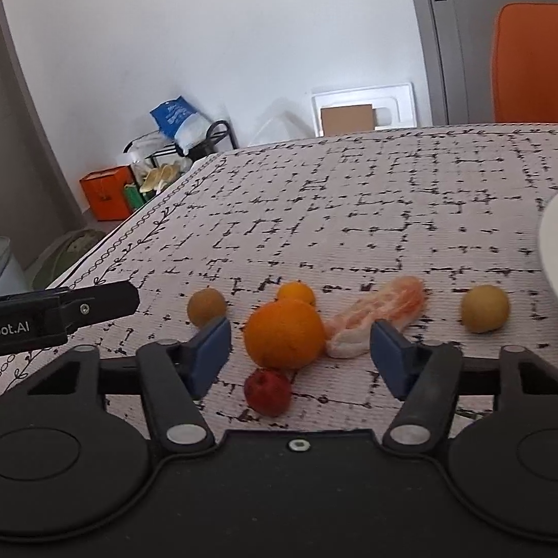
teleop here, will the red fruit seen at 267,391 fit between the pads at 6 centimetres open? yes
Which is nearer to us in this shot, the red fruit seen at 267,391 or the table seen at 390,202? red fruit
